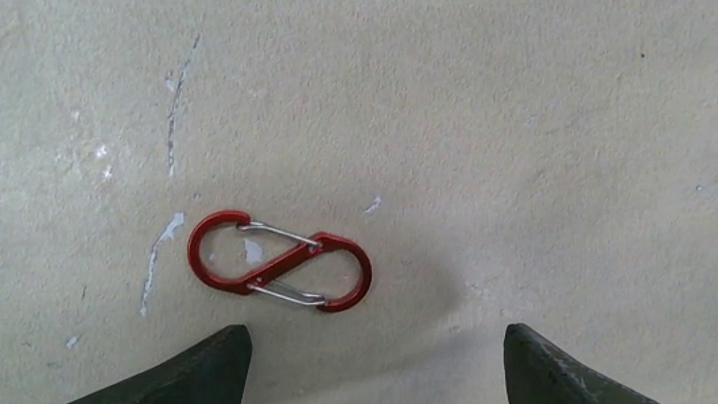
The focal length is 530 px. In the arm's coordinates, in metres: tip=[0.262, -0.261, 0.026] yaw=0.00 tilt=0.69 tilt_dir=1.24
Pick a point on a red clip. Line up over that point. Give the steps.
Red clip: at (260, 280)
Going straight down, the gripper lands at: (365, 321)
Offset right in the image ≈ -0.030 m
Offset up in the image ≈ 0.015 m
Image right, in the arm's axes = (cos(yaw), sin(yaw)) = (cos(0.00), sin(0.00)) = (1.000, 0.000)
Image up, in the arm's axes = (-sin(yaw), cos(yaw)) = (0.000, 1.000)
Move = offset right × image right + offset up × image up = -0.030 × (1.000, 0.000) + 0.015 × (0.000, 1.000) = (-0.030, 0.015) m
Target = tip + move = (0.262, -0.261) + (-0.030, 0.015) = (0.232, -0.246) m
Distance to move = √((-0.030)² + 0.015²) = 0.034 m
Lined up before moving (within 0.02 m)? 0.034 ≥ 0.02, so no
